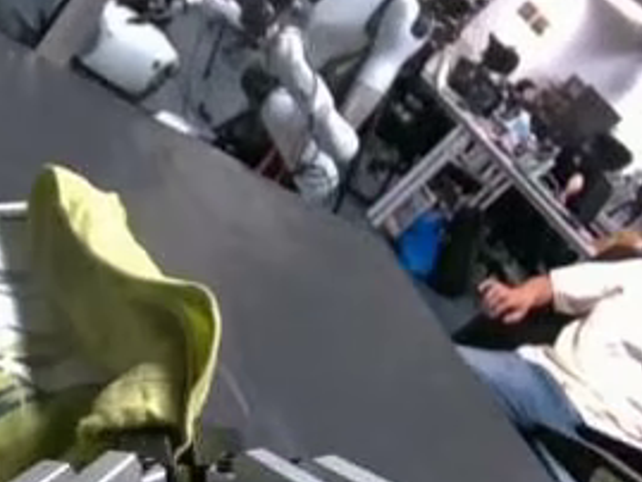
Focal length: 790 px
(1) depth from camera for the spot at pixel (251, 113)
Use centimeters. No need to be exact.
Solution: About 244 cm from the camera.
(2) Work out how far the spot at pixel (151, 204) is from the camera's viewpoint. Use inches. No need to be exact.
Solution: The depth is 22 in.
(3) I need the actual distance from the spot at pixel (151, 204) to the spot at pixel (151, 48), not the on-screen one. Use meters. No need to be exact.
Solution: approx 2.57 m
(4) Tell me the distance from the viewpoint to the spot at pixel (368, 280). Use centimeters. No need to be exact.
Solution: It's about 82 cm away.
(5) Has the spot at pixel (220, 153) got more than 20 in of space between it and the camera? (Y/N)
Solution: Y
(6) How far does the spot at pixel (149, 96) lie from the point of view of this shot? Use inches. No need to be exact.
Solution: It's 125 in away.
